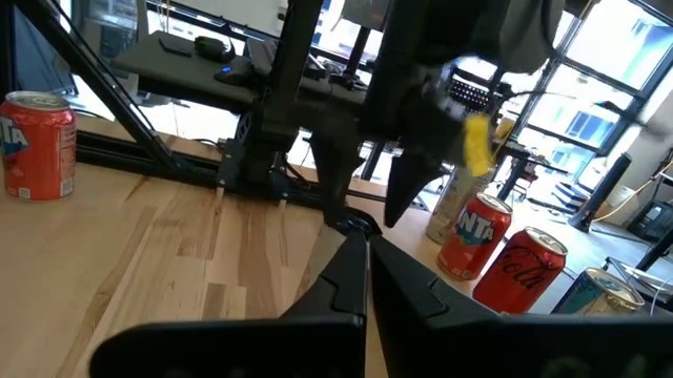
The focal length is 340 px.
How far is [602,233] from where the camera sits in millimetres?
4134

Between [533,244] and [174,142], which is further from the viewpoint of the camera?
[174,142]

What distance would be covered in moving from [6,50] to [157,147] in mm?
1104

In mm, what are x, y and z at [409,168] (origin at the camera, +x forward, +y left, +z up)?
(332, -65, 21)

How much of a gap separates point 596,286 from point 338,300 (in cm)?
36.4

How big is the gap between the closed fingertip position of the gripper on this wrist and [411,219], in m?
0.54

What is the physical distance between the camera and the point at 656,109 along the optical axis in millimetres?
4118

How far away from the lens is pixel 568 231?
380.7cm

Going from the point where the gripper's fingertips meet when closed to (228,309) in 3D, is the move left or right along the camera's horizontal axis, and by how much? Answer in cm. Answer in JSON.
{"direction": "left", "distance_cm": 13.7}

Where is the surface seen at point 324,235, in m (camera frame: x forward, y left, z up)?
(0.572, 0.031, -0.076)

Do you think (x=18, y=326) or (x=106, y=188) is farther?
(x=106, y=188)

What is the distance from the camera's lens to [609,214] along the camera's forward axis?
14.476 ft

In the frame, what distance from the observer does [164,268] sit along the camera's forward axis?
39.7cm

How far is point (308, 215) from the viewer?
61.0cm

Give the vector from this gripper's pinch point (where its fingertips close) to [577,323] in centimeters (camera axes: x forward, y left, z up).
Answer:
(-7.3, -1.4, 0.4)

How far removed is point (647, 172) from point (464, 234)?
5.33 metres

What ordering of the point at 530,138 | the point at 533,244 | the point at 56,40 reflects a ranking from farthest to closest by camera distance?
the point at 530,138 → the point at 56,40 → the point at 533,244

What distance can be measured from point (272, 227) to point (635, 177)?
5.40m

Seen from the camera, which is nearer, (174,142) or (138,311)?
(138,311)

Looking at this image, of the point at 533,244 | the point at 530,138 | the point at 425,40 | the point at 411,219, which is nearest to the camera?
the point at 425,40

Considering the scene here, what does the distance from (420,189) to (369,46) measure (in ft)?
4.07

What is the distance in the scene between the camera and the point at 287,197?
61.1cm

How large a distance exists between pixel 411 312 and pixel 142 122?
586 millimetres

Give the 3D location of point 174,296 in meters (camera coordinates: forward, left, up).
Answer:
(0.366, 0.182, -0.115)

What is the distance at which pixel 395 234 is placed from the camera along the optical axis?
1.852 ft

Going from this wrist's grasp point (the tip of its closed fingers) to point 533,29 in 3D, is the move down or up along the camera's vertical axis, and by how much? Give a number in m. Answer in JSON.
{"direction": "up", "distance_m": 0.119}

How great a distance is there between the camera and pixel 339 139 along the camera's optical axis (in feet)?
0.82
